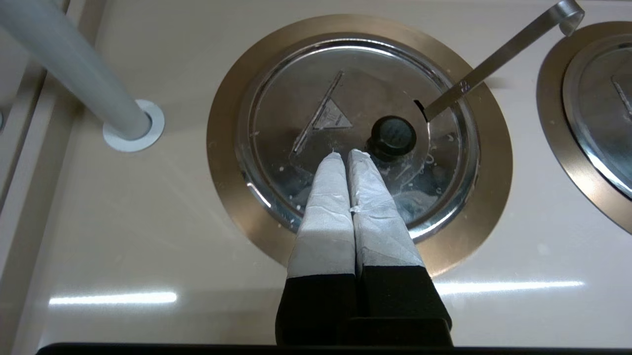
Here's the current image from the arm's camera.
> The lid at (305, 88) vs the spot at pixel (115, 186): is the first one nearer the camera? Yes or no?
No.
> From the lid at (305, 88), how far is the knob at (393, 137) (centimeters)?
~11.1 centimeters.
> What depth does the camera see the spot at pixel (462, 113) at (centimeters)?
~34.2 centimeters.
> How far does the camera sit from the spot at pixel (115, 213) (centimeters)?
~29.0 centimeters.
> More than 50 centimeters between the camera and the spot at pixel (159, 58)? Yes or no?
No.
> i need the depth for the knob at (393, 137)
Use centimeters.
~30.6 centimeters.
